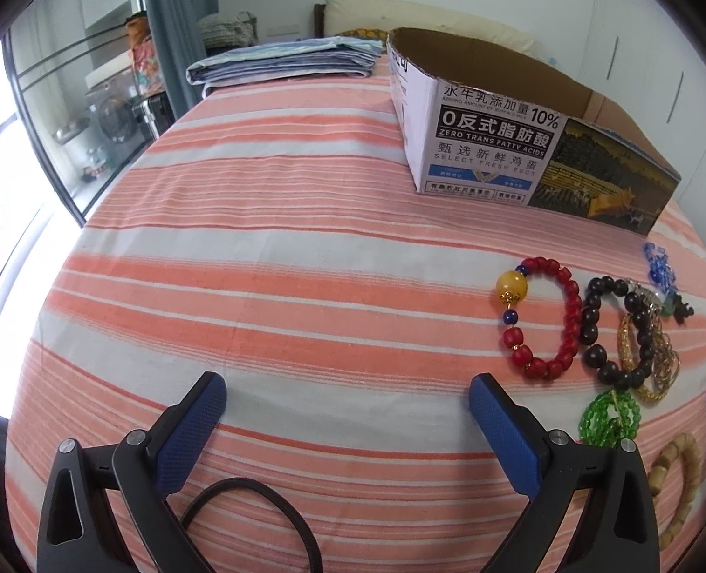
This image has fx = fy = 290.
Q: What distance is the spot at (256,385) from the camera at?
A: 4.3 inches
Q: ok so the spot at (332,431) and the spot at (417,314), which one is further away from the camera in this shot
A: The spot at (417,314)
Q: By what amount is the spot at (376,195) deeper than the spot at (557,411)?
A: 3.1 inches
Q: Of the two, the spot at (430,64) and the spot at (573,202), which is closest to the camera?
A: The spot at (430,64)
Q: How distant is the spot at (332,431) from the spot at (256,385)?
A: 1.4 inches
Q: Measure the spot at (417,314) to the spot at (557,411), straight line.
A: 3.4 inches
